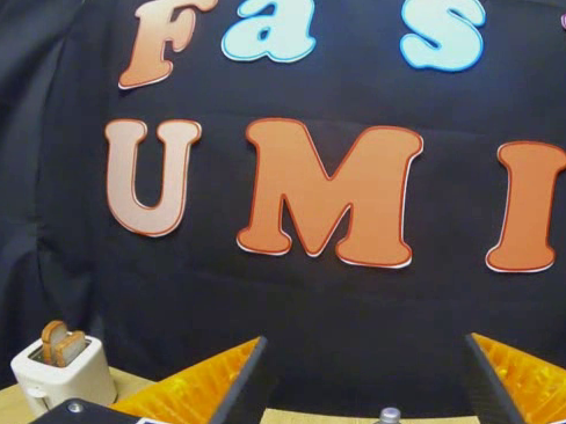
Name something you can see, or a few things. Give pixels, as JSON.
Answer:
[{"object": "white toaster", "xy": [58, 373]}]

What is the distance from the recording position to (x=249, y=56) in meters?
0.79

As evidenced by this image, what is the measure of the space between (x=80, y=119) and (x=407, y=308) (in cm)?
100.2

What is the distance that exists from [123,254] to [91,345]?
0.33m

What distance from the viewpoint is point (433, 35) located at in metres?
0.67

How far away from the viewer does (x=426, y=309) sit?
705mm

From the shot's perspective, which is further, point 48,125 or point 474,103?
point 48,125

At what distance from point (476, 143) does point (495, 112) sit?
86 millimetres

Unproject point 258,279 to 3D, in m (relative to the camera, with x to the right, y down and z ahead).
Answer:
(-0.057, 0.164, 0.799)

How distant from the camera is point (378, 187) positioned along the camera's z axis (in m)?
0.72

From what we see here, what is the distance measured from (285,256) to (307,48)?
20.12 inches

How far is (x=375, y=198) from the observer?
2.366ft

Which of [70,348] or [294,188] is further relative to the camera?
[294,188]

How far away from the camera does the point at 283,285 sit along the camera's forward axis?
30.84 inches

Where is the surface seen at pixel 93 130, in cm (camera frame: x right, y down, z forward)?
(-52.5, -23.4, 91.7)

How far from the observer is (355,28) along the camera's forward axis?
28.31 inches

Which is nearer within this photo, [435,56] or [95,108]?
[435,56]

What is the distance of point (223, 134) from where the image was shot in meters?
0.81
